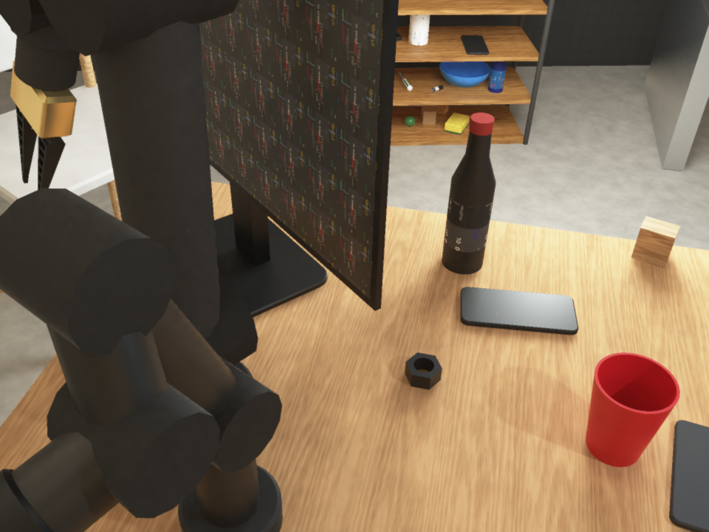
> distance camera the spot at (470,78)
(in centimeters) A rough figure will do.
255 centimetres
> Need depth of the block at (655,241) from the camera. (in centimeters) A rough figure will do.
105 centimetres
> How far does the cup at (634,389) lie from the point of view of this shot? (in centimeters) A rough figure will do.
80 centimetres
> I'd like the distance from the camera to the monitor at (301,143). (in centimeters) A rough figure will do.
77 centimetres
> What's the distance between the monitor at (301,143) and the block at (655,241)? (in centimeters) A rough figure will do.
57 centimetres
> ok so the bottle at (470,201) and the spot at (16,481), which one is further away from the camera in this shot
the bottle at (470,201)
